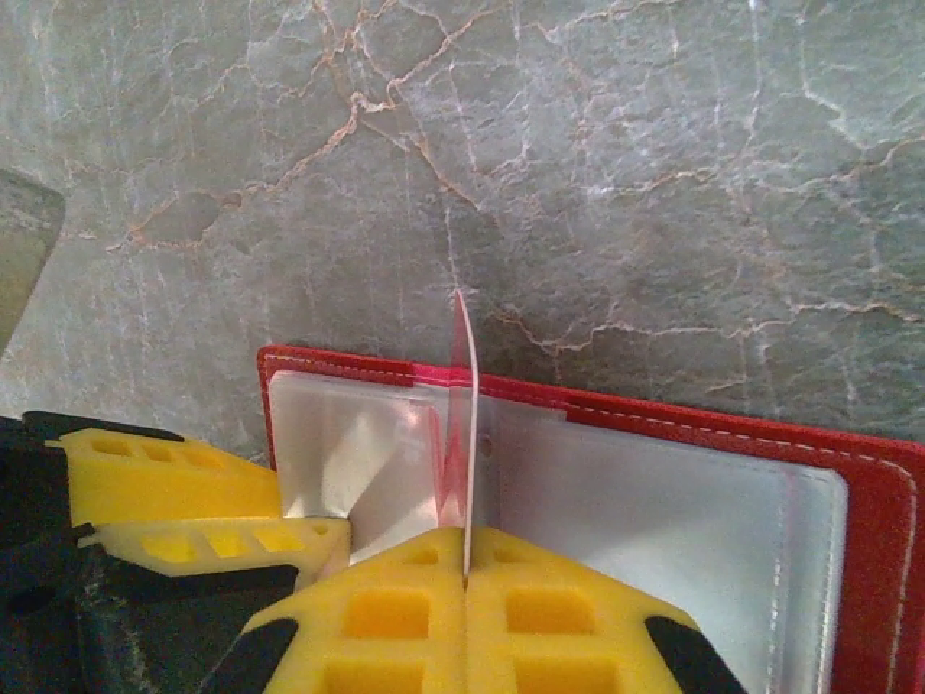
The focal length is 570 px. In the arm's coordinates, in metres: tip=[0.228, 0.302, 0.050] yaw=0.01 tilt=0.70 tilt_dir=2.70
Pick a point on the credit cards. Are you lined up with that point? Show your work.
Credit cards: pixel (460, 420)
Spot straight below the gripper: (548, 499)
Offset right in the image ≈ -0.022 m
Offset up in the image ≈ 0.012 m
Image right, in the arm's axes = (cos(yaw), sin(yaw)) = (cos(0.01), sin(0.01)) = (1.000, 0.010)
Image up, in the arm's axes = (-sin(yaw), cos(yaw)) = (-0.010, 1.000)
Move = offset right × image right + offset up × image up = -0.022 × (1.000, 0.010) + 0.012 × (-0.010, 1.000) = (-0.022, 0.012) m
New position = tip + move = (0.228, 0.302) + (-0.022, 0.012) = (0.206, 0.314) m
Length of the move = √((-0.022)² + 0.012²) = 0.025 m
Lined up (within 0.02 m)? 0.025 ≥ 0.02, so no
